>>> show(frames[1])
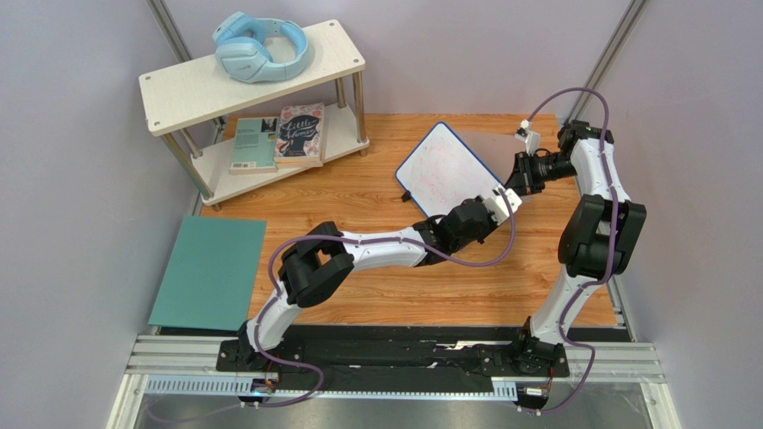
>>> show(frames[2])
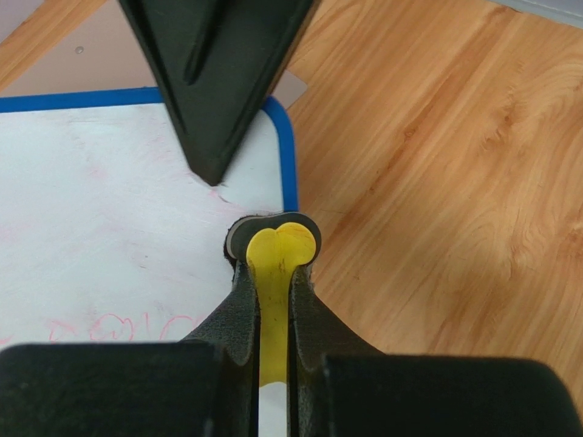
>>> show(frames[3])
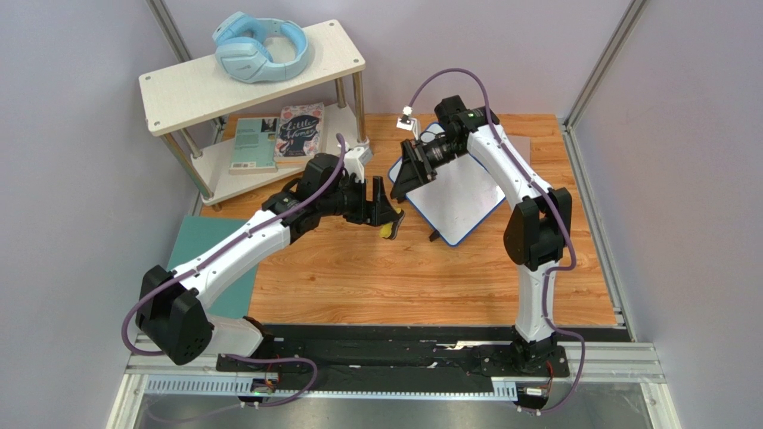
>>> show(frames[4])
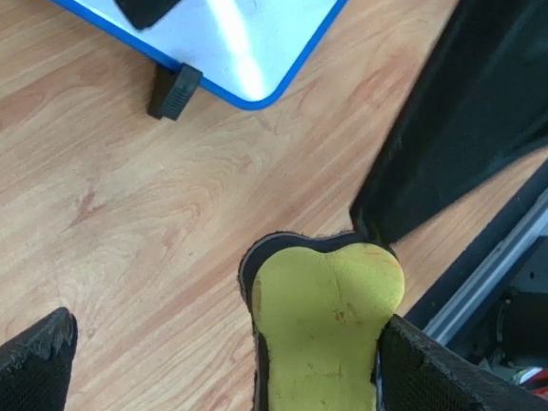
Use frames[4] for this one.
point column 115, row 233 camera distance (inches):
13.4
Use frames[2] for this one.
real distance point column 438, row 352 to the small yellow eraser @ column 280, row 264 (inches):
6.3
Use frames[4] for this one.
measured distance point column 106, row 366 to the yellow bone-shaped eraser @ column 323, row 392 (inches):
8.6
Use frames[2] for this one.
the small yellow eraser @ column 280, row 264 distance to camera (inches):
5.3
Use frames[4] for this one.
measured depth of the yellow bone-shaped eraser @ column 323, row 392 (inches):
5.7
